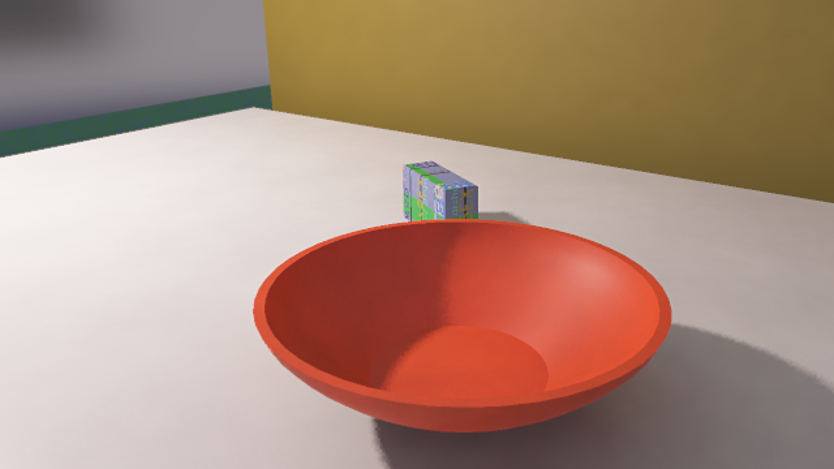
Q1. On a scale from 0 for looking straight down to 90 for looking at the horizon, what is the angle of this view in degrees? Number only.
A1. 69

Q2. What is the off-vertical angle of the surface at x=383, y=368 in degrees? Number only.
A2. 90

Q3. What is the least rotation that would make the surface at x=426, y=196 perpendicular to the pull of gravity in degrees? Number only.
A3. 90

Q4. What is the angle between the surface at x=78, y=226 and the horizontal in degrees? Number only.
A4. 0

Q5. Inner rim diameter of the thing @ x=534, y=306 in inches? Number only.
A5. 5.4

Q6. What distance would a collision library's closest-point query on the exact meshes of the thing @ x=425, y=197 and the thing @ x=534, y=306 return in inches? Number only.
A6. 2.4

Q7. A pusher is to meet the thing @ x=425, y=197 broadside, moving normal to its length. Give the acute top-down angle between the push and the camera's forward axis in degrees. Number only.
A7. 66

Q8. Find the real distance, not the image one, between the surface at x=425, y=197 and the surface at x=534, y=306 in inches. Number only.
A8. 5.2

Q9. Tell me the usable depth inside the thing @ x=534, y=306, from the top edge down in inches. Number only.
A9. 1.3

